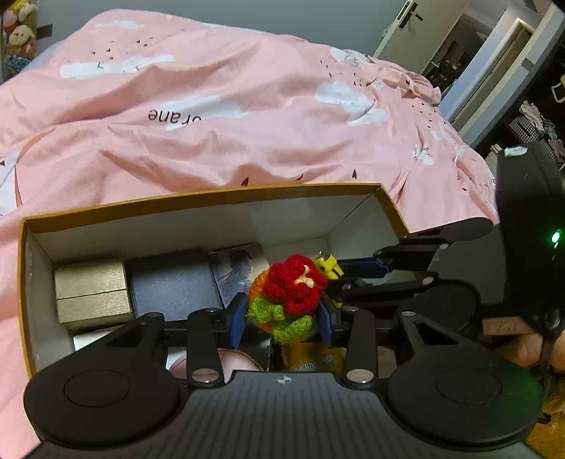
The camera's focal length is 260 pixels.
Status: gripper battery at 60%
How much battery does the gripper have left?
60%

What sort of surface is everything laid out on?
A bed with a pink cloud-patterned cover

How much distance separates the camera from the open box seen at x=197, y=201 (inches)?
6.1 in

What's the depth of the pink bedspread seen at x=229, y=106 in this frame (inches)?
14.0 in

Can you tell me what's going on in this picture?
A black gripper holds a colourful knitted-looking item over an open box of assorted things, while a hand is partly visible at the right.

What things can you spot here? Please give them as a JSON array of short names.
["open box with gold-coloured rim", "small gold box", "dark case", "red, green and yellow knitted-looking item", "black gripper", "pink bedspread", "door", "hand"]

